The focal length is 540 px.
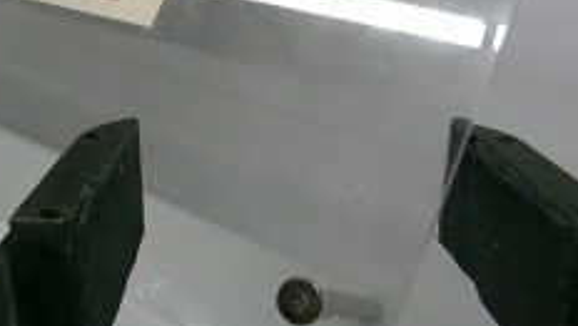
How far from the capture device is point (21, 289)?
0.219 feet

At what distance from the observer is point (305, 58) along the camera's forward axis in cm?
19.8

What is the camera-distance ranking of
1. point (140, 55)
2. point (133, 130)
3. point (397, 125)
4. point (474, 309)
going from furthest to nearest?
point (140, 55) > point (397, 125) > point (474, 309) > point (133, 130)

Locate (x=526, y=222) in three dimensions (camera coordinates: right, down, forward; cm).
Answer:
(3.3, 0.8, 7.8)

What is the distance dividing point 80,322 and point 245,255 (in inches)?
3.82

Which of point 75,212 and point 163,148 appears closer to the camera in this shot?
point 75,212

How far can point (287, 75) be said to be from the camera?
195 mm

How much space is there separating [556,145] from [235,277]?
0.10 meters

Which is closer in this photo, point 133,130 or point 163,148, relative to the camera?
point 133,130

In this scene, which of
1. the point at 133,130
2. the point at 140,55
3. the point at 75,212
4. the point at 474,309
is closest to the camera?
the point at 75,212

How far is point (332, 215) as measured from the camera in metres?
0.17

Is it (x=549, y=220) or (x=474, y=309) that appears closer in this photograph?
(x=549, y=220)

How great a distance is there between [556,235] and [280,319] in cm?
9.6

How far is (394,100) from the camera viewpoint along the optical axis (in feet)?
0.60

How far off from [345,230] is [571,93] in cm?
8.8

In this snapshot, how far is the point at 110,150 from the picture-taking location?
0.09 m

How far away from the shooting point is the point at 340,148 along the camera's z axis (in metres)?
0.18

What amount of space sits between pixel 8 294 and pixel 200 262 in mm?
107

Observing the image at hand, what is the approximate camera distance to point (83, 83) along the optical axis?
213 millimetres

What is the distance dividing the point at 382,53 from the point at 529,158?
0.377ft

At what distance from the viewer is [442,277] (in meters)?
0.15

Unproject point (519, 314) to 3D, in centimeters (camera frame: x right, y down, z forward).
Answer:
(3.2, 2.1, 8.0)

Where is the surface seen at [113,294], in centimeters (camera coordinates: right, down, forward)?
(-2.6, 2.0, 8.1)
